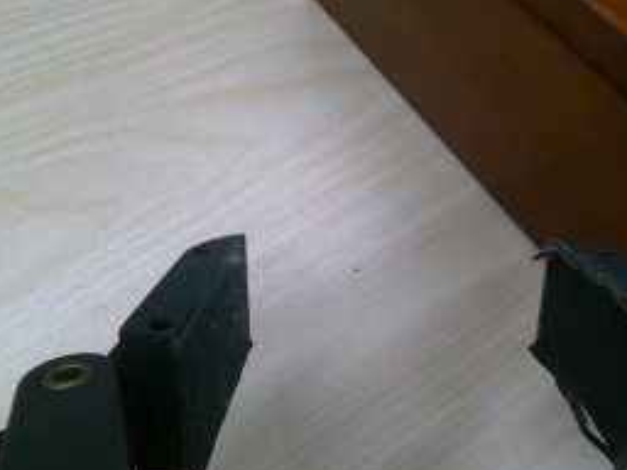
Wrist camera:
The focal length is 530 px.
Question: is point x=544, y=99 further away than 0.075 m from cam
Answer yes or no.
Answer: yes

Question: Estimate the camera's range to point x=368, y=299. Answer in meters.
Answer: 0.129 m

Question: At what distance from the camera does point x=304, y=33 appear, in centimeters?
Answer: 17.7 cm

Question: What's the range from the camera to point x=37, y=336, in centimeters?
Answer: 12.3 cm

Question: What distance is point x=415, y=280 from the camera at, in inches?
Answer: 5.2 in

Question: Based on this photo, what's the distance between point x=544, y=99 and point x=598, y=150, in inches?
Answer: 0.6 in

